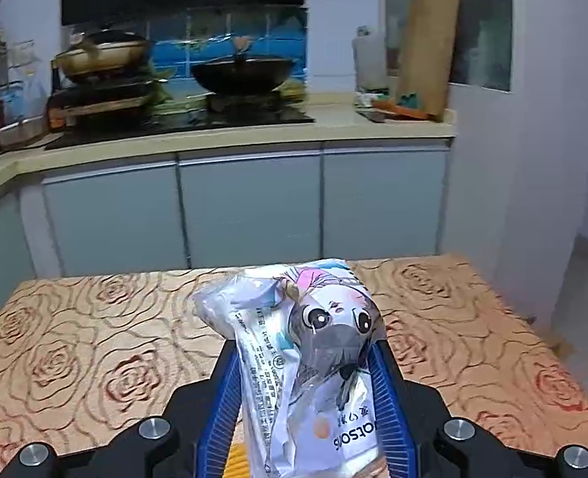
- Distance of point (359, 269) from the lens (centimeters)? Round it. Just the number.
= 53
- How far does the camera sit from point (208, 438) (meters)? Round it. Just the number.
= 0.07
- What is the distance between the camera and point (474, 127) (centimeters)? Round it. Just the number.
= 98
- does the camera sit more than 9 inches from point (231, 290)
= Nope.
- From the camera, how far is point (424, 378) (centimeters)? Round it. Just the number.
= 35
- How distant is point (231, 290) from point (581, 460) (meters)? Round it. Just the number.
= 0.11
